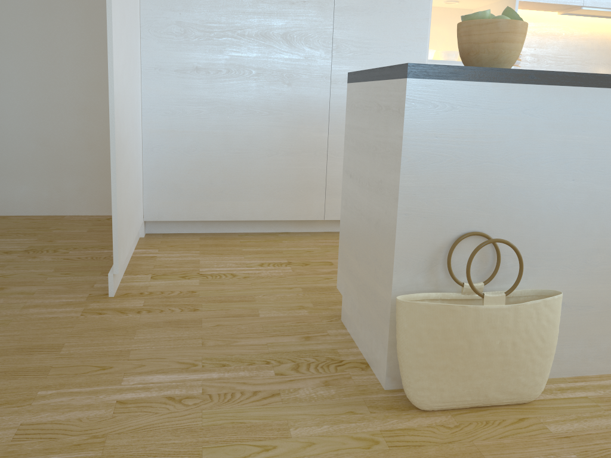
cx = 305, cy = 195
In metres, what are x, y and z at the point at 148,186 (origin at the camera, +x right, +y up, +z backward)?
(-0.92, 0.05, -3.09)

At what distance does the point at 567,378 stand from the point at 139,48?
2.54 m

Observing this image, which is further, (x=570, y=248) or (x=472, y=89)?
(x=570, y=248)

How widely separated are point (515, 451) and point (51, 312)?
5.48ft

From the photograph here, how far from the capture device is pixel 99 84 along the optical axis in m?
3.50

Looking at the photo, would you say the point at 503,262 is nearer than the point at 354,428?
No

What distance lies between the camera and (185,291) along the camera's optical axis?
2297 mm

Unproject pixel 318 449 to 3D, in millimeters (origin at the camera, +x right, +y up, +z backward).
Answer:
(31, -623, -1293)

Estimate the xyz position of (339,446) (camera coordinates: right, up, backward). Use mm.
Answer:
(83, -623, -1308)

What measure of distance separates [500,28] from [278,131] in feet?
5.97

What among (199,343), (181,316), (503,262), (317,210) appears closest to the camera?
(503,262)

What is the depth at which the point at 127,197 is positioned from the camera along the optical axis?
245 cm

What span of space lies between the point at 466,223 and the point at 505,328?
0.30 m

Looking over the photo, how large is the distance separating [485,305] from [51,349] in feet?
4.52

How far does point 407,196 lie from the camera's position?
4.84 ft

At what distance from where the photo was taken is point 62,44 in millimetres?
3419

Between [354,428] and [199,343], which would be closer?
[354,428]

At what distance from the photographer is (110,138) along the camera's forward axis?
2092mm

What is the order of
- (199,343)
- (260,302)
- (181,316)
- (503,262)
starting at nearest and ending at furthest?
(503,262)
(199,343)
(181,316)
(260,302)

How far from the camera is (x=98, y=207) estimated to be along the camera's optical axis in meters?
3.65

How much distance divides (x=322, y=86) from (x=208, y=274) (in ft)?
4.42

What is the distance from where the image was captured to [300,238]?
3.25 meters

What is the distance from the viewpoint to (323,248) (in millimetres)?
3059
